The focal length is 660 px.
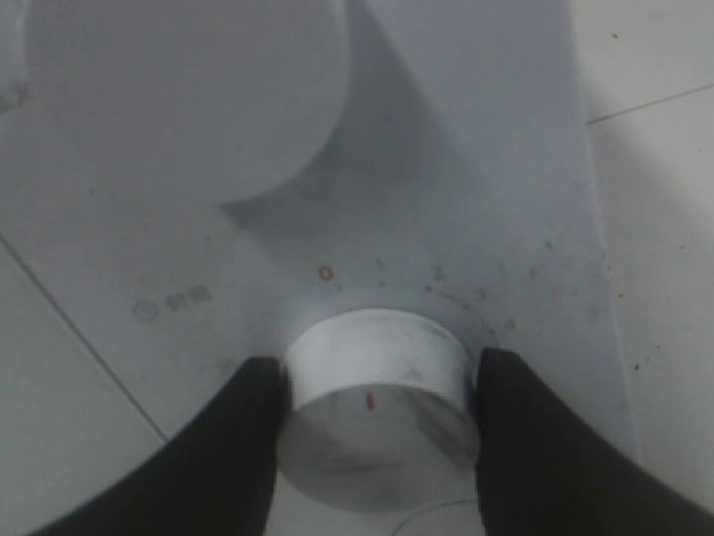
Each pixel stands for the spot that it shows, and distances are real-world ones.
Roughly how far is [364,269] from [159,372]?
0.046 meters

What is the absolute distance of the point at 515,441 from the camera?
0.310 feet

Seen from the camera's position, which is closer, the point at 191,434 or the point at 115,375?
the point at 191,434

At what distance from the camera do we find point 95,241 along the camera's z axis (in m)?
0.109

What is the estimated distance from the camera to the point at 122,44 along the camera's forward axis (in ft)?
0.238

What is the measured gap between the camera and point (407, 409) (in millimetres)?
111

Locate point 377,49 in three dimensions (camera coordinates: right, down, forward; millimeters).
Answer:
(3, -30, 90)

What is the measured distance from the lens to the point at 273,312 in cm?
11.9

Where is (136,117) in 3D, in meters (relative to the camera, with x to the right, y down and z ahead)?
(-0.026, -0.018, 0.078)

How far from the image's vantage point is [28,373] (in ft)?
0.420

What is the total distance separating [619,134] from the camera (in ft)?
1.191

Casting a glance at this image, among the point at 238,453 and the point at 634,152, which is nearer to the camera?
the point at 238,453

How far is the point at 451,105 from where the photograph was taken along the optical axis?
9.6 centimetres

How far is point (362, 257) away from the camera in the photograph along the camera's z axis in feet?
0.368

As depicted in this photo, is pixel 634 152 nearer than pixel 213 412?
No

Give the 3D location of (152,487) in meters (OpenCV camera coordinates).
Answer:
(-0.023, 0.024, 0.077)

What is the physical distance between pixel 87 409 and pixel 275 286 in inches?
1.95

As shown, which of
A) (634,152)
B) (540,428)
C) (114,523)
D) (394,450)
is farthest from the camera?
(634,152)

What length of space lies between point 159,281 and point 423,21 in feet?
0.202

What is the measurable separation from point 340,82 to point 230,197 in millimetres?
21

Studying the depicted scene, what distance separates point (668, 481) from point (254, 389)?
0.536 ft

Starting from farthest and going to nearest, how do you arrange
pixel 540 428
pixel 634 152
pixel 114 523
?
pixel 634 152 > pixel 540 428 > pixel 114 523

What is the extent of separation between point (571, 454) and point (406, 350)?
36 mm
